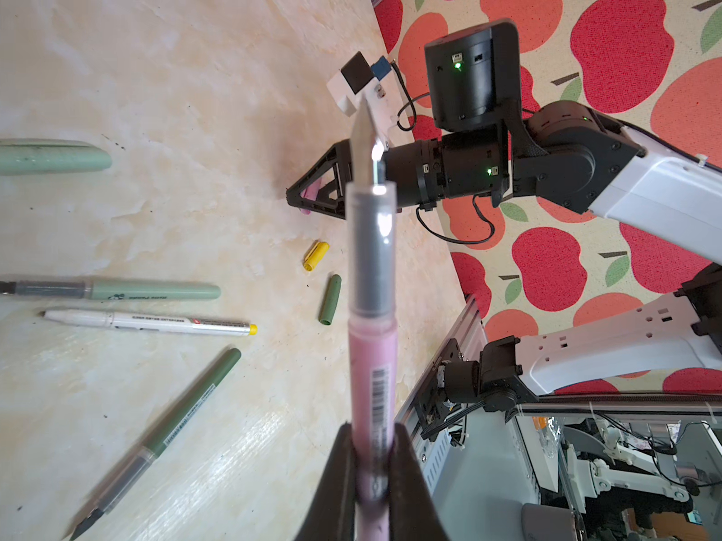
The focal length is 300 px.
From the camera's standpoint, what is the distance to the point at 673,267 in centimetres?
55.7

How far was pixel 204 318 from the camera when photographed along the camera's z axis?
9.65 inches

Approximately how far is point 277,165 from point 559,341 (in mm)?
411

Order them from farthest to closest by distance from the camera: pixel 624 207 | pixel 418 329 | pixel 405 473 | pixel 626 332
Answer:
1. pixel 418 329
2. pixel 626 332
3. pixel 624 207
4. pixel 405 473

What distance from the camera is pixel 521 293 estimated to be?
71.6cm

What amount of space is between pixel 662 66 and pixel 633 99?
0.054m

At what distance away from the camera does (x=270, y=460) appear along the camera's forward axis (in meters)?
0.263

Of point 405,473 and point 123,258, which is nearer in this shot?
point 405,473

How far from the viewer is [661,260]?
1.848 ft

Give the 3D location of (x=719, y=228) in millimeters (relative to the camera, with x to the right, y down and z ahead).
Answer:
(289, -32, 234)

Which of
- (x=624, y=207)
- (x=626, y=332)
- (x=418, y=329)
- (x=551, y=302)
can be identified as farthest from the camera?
(x=551, y=302)

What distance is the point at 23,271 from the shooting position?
17.4 centimetres

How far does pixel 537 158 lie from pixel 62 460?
1.149 feet

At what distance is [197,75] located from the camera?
287 mm

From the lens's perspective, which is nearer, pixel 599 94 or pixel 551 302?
pixel 599 94

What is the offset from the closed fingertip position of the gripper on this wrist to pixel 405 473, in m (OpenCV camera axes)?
(0.008, -0.005, -0.023)

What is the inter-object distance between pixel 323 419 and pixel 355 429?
0.866 ft

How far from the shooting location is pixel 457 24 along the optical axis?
64.5 cm

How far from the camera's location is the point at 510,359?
1.434 ft

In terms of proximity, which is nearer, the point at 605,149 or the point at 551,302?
the point at 605,149

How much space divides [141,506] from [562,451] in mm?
1366

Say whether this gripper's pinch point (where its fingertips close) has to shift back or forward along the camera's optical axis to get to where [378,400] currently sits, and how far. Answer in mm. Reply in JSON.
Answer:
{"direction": "back", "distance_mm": 23}

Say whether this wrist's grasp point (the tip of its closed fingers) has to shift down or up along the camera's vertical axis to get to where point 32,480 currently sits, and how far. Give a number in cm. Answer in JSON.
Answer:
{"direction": "down", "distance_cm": 5.1}

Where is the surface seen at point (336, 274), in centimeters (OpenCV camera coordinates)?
(-2.9, 0.4, 36.7)

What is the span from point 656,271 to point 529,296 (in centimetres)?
23.0

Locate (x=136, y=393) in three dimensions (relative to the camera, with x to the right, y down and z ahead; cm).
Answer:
(-14.5, 7.4, 20.2)

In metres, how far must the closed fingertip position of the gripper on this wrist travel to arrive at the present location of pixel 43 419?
0.189
